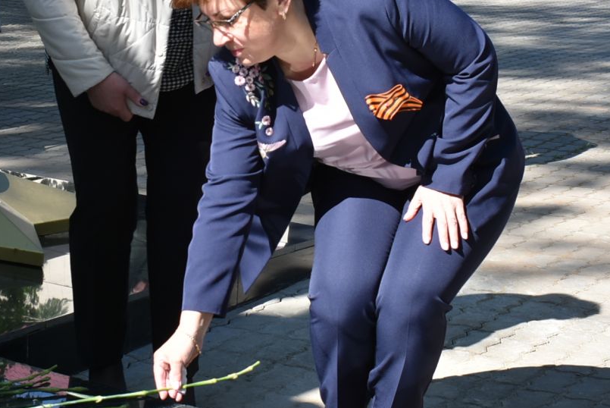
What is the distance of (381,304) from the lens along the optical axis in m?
3.62

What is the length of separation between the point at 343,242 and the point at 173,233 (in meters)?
0.67

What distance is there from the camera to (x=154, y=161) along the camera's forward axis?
4091mm

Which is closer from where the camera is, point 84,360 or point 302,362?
point 84,360

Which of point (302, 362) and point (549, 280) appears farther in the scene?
point (549, 280)

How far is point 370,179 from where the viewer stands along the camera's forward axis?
369 cm

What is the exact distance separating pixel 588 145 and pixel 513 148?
18.2 feet

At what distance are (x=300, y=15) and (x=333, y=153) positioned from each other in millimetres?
374

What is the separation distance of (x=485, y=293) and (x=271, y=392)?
148 centimetres

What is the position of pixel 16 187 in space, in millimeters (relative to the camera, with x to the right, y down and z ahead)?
(-1198, -68, 6012)

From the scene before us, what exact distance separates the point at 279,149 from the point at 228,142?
0.12 metres

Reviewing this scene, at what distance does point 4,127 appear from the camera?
8863 mm

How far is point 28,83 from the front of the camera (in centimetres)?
1067

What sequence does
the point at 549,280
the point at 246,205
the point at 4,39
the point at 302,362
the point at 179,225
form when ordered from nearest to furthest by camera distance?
the point at 246,205 → the point at 179,225 → the point at 302,362 → the point at 549,280 → the point at 4,39

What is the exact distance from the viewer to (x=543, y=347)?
5.26m

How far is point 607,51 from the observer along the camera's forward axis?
1357 centimetres

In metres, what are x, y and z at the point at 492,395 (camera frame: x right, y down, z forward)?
(0.59, 0.61, 4.76)

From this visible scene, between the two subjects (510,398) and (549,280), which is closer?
(510,398)

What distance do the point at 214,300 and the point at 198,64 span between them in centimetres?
89

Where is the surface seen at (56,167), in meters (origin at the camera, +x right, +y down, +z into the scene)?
(-1.32, -0.19, 7.70)

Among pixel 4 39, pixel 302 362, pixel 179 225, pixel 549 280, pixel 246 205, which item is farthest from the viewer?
pixel 4 39

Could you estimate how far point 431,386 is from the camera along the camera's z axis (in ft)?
15.8

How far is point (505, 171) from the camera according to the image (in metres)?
3.63
